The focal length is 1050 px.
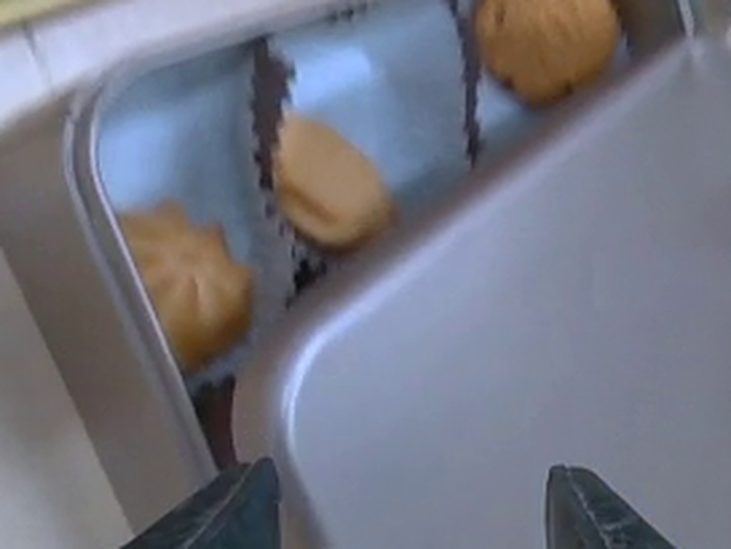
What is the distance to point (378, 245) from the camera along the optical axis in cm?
22.2

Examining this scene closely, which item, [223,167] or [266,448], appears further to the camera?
[223,167]

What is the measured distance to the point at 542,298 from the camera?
229 millimetres

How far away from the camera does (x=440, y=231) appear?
21.2cm

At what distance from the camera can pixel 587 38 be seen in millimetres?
310

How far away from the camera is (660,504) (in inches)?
10.17

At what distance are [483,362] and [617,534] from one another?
0.11 meters

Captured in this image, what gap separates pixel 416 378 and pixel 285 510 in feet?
0.12

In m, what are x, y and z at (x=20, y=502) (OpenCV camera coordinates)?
(-0.078, 0.052, 0.239)

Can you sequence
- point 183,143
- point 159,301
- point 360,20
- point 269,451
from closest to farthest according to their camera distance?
point 269,451 → point 159,301 → point 183,143 → point 360,20

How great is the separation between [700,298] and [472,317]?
0.09 m

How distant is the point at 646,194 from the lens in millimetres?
255

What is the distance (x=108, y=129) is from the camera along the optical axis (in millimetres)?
250

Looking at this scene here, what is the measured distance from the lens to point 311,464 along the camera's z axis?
0.616ft

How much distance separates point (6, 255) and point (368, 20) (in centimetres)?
11.2

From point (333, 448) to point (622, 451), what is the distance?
0.292 ft

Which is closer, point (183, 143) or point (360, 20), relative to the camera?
point (183, 143)

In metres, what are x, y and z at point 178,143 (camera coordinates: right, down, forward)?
(-0.044, -0.030, 0.255)

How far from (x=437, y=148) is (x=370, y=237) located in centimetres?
4.3

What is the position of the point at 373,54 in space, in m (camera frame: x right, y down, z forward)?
(0.003, -0.058, 0.289)

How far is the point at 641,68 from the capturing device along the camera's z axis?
0.854 ft

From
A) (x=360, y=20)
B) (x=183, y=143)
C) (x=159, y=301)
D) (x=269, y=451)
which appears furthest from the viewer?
(x=360, y=20)

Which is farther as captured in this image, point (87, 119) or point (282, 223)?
point (282, 223)
